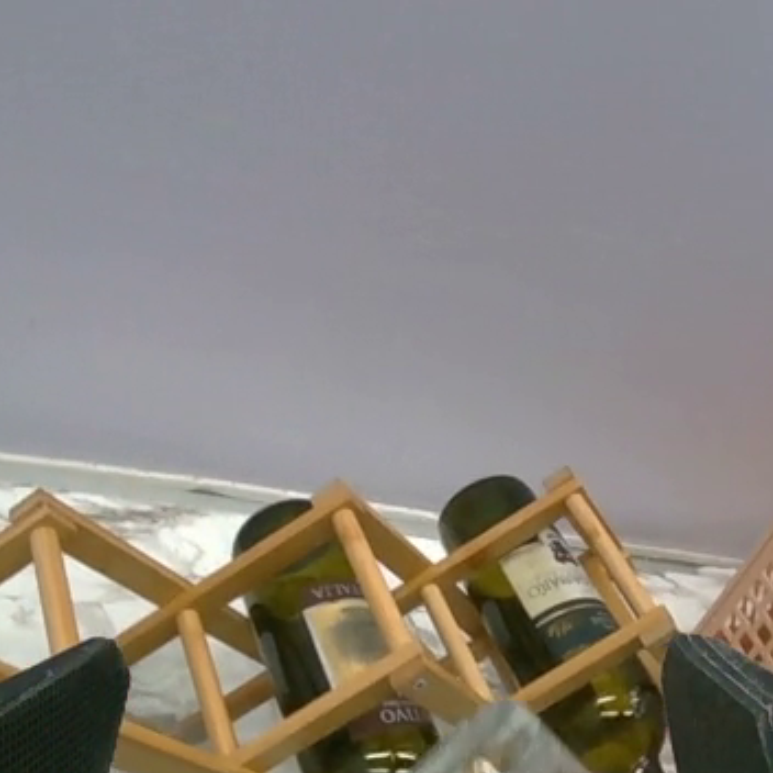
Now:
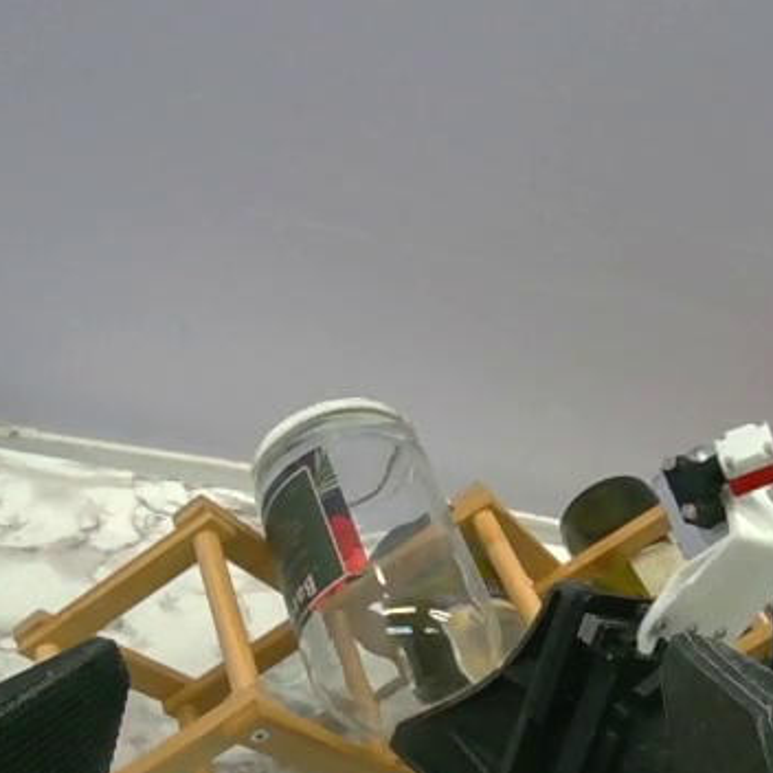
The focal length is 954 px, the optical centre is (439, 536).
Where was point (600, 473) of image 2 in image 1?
[477, 472]
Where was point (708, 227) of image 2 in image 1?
[567, 218]
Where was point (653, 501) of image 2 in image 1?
[529, 500]
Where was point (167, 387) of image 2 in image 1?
[15, 388]
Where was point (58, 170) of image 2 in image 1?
out of view
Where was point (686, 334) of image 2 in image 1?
[550, 325]
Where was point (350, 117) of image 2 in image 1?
[195, 103]
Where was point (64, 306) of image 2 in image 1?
out of view
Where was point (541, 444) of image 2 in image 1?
[411, 438]
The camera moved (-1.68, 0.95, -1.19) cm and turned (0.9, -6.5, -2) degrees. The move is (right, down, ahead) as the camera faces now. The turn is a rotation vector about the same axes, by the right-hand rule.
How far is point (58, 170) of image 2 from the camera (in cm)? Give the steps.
In image 1: out of view, so can't triangulate
Estimated depth ≈ 66.6 cm
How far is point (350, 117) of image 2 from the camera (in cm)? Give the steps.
In image 1: (195, 103)
Lens distortion: small
Without the rotation = (195, 103) rotated by (-0.9, 6.5, 2) degrees = (323, 124)
Disparity in x = 323 − 350 = -27 px
Pixels from centre = 323 − 439 = -116 px
Depth = (focal length × move right − pixels from centre × move ahead) ÷ disparity = (954 × (-1.68) − (-116) × (-1.19)) ÷ (-27) = (-1602.72 − 138.04) ÷ (-27) = -1740.76 ÷ (-27) = 64.5 cm
